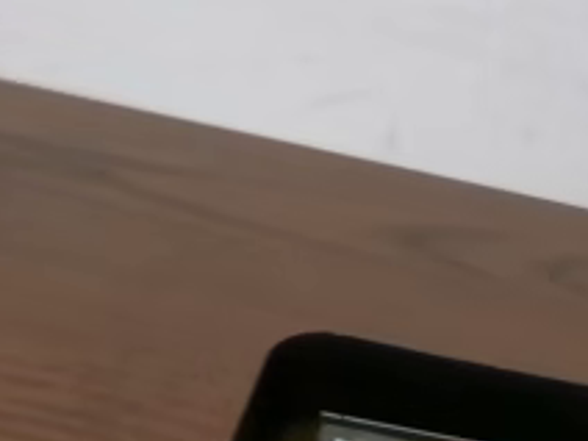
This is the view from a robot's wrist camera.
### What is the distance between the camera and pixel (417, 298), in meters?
0.459 meters

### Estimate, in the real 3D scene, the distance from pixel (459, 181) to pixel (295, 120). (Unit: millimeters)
114 millimeters

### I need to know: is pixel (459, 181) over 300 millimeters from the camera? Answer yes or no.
yes

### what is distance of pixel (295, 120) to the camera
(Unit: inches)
23.9 inches

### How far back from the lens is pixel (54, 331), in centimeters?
40.2 centimeters

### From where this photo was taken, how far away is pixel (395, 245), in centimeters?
50.9 centimeters

